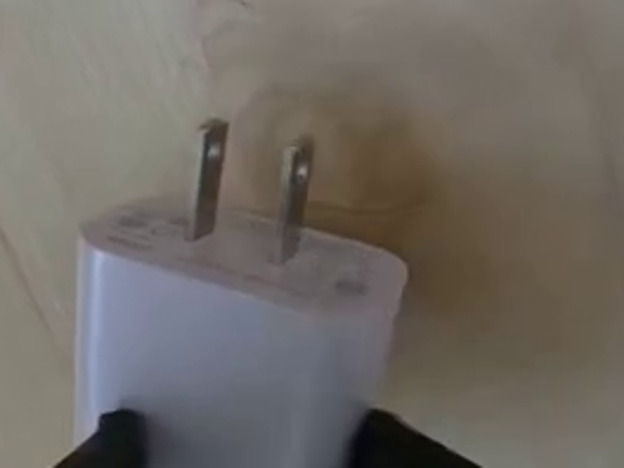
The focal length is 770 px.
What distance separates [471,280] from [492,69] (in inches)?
1.06

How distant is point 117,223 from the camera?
10.1 cm

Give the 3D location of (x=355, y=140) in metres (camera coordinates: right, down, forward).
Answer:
(0.005, -0.012, 0.106)

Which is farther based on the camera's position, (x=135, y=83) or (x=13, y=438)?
(x=13, y=438)

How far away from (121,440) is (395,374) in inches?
1.68

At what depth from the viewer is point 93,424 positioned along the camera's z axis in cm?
10.1

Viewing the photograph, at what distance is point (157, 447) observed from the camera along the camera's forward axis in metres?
0.10

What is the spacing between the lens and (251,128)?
0.11 metres

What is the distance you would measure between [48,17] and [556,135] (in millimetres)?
71

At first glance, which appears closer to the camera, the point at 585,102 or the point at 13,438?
the point at 585,102

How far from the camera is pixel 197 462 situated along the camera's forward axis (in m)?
0.10

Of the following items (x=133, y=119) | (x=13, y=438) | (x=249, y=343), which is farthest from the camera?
(x=13, y=438)

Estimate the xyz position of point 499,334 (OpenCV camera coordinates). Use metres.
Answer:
(0.025, 0.014, 0.109)

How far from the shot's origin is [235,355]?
0.09 m

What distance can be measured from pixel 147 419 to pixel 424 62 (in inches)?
2.26

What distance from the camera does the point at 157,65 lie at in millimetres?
109

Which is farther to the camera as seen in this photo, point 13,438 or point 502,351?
point 13,438

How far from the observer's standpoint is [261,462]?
0.311ft

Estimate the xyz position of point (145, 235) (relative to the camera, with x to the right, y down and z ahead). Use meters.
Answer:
(-0.022, 0.000, 0.098)

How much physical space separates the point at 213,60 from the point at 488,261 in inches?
1.79

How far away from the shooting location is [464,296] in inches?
4.28

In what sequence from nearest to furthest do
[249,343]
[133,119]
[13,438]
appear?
[249,343]
[133,119]
[13,438]
